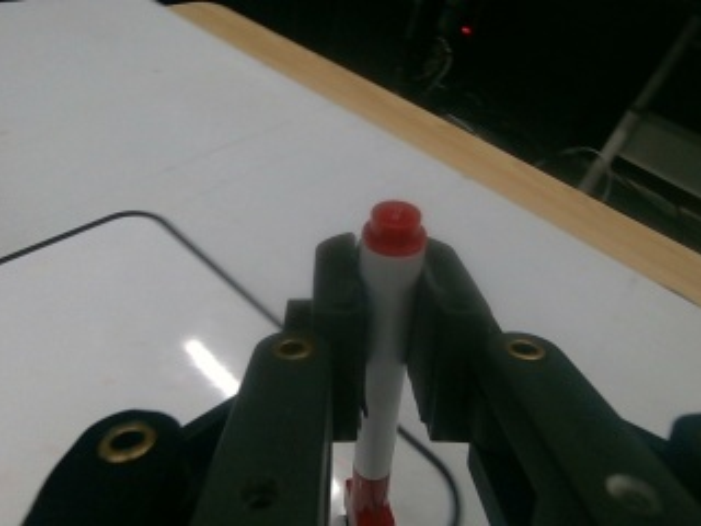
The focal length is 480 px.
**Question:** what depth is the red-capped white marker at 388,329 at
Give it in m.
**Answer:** Close to 0.094 m.

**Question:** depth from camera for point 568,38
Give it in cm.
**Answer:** Around 144.1 cm.

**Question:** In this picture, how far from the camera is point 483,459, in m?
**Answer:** Point 483,459 sits about 0.073 m away.

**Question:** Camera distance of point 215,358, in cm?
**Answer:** Around 18.8 cm.

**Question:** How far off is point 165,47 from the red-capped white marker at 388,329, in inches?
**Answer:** Straight line: 15.3 in.

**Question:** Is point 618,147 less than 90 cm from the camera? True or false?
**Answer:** False

